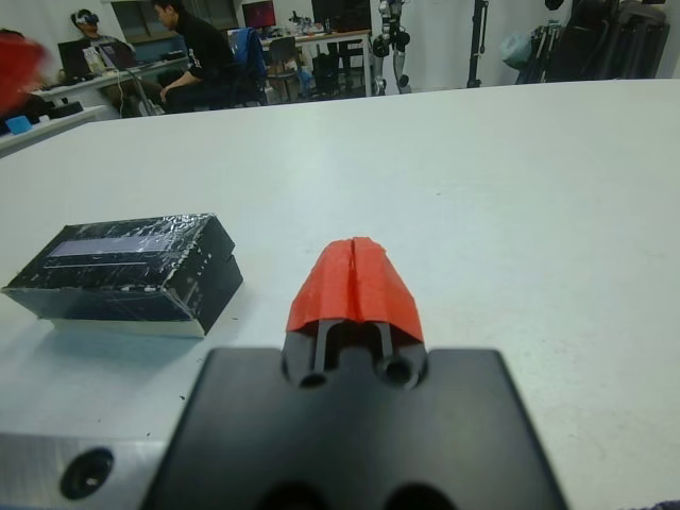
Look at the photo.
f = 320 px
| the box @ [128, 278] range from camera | 5.8 inches |
